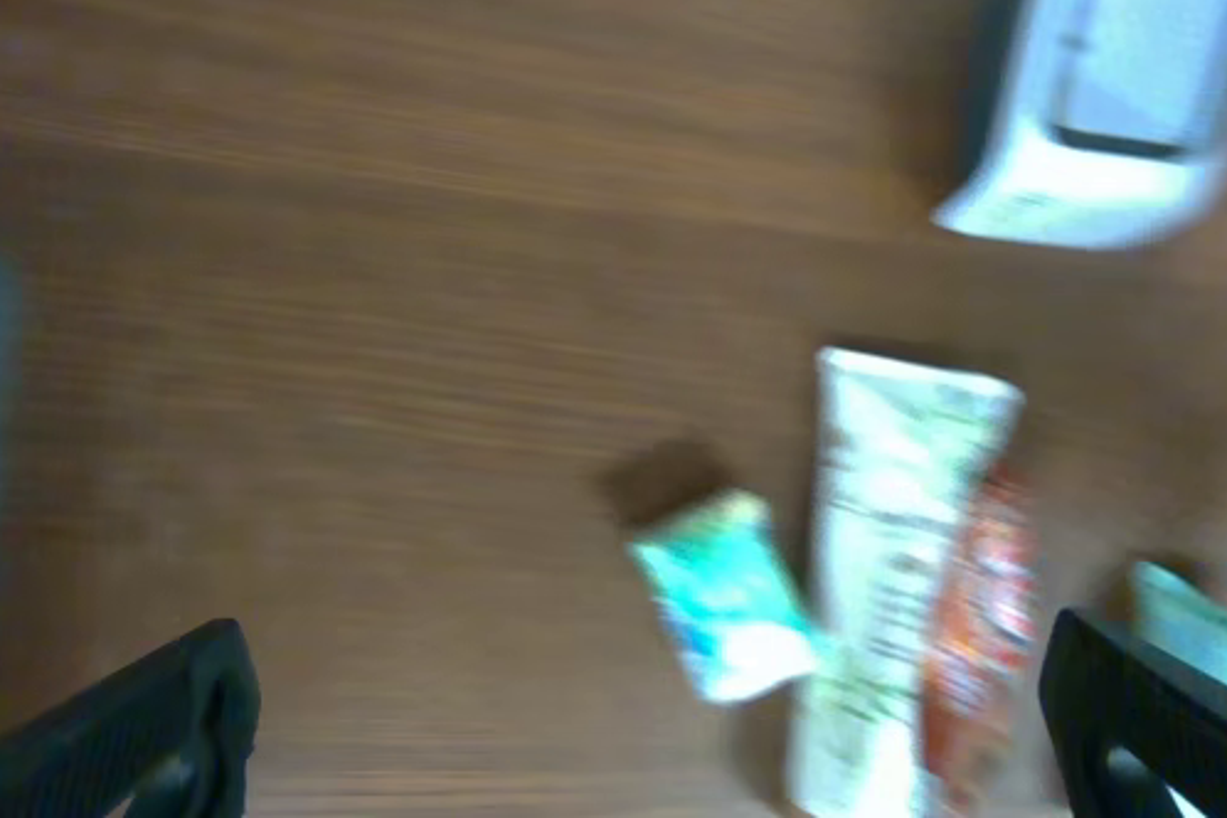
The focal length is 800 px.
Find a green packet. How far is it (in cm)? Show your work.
Location: (728, 597)
Edge pixels: (690, 510), (770, 685)
Apparent size = √((770 − 690)² + (685 − 510)²) = 192 px
Actual size ≈ 7.6 cm
Depth = focal length × actual size ÷ apparent size = 800 × 7.6 ÷ 192 = 31.7 cm
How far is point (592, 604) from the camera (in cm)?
34.2
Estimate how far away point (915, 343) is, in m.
0.361
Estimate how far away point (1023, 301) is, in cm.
36.8
